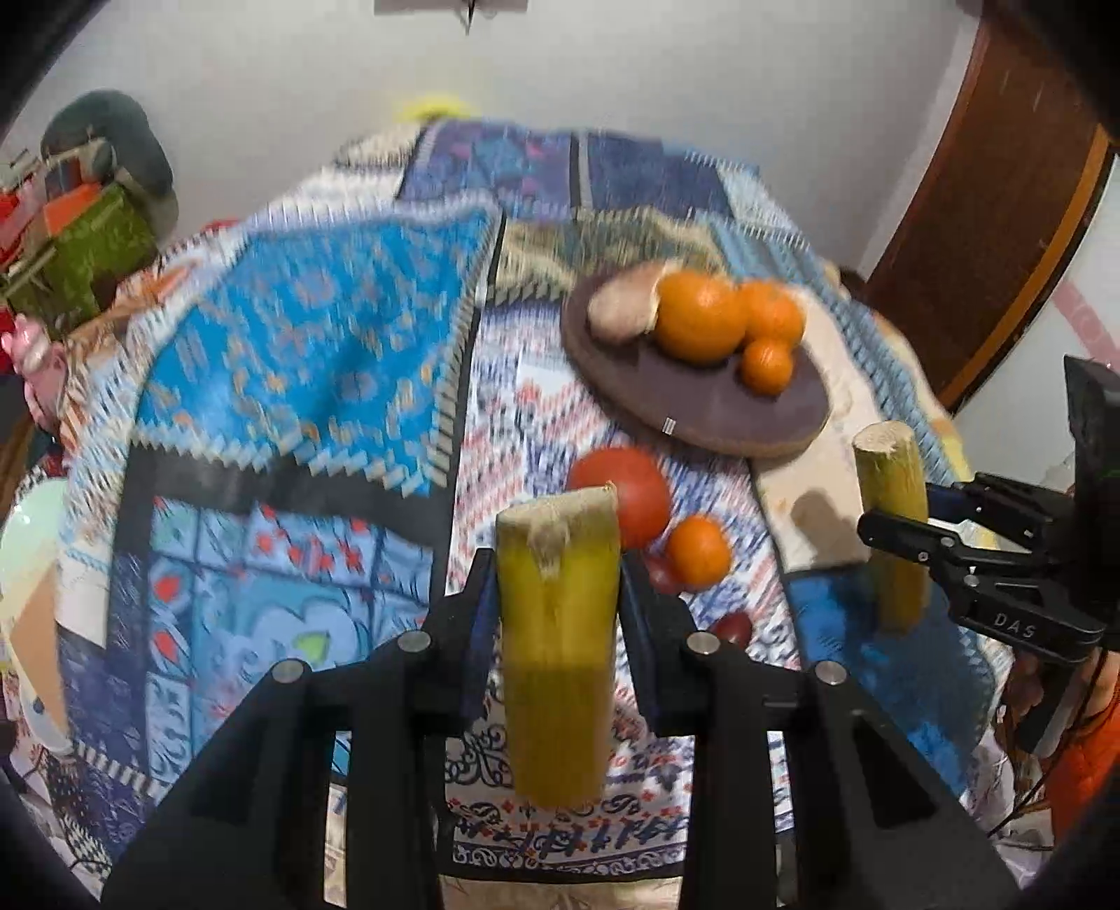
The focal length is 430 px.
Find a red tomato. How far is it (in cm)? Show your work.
Position in the image: (643, 491)
Edge pixels: (590, 453), (663, 530)
Apparent size = sqrt((663 - 590)^2 + (530 - 453)^2) = 106 px
Actual size: about 4.6 cm
Depth = focal length * actual size / apparent size = 430 * 4.6 / 106 = 18.7 cm
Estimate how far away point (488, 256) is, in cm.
31.5
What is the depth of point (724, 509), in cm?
22.0
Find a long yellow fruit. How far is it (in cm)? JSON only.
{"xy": [558, 544], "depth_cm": 9.6}
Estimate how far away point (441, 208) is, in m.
0.346
